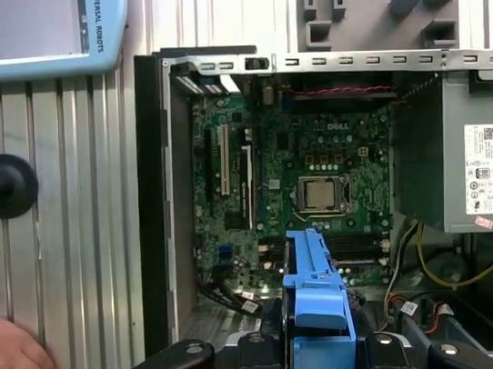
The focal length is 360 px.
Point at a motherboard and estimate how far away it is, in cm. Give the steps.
Location: (277, 168)
Edges: (195, 192), (388, 187)
Size in the image = sqrt((388 - 195)^2 + (192 - 187)^2) = 193 px
Actual size ≈ 24.1 cm
Depth = focal length * actual size / size in the image = 360 * 24.1 / 193 = 45.0 cm
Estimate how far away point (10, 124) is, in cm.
46.1
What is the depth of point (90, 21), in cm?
41.8
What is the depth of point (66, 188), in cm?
46.4
